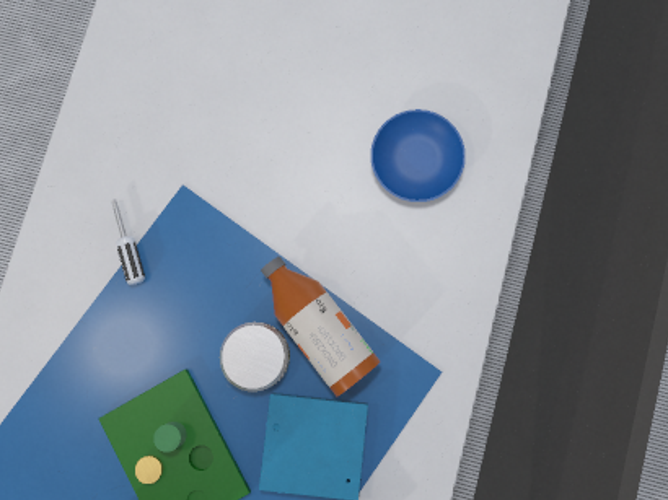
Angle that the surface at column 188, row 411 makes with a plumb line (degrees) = 90
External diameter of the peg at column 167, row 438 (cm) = 3.3
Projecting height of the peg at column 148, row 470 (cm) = 0.9
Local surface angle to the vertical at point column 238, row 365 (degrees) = 90
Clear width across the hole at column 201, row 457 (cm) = 3.0
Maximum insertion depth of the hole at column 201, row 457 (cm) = 1.2
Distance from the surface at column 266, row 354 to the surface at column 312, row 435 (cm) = 11.4
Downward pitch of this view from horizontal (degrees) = 83
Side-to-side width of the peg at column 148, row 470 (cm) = 3.3
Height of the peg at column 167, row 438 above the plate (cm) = 3.2
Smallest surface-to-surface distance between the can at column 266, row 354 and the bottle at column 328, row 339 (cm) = 1.0
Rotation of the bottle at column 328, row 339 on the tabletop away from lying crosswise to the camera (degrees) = 52
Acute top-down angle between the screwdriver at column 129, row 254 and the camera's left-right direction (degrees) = 72
